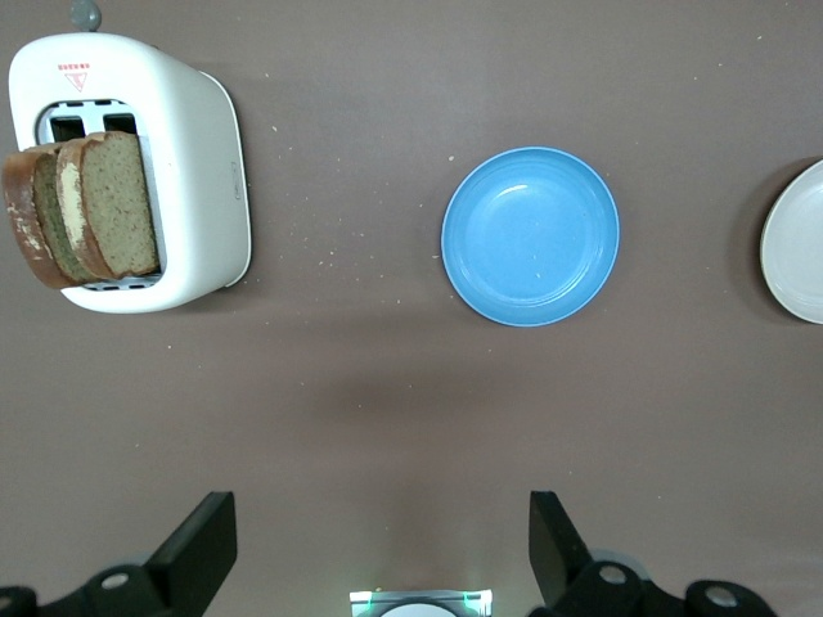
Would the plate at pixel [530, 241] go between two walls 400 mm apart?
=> yes
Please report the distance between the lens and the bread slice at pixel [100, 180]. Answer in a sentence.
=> The z-distance from the camera to the bread slice at pixel [100, 180] is 352 mm.
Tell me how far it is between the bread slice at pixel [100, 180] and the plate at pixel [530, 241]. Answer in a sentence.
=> The bread slice at pixel [100, 180] and the plate at pixel [530, 241] sit about 415 mm from each other.
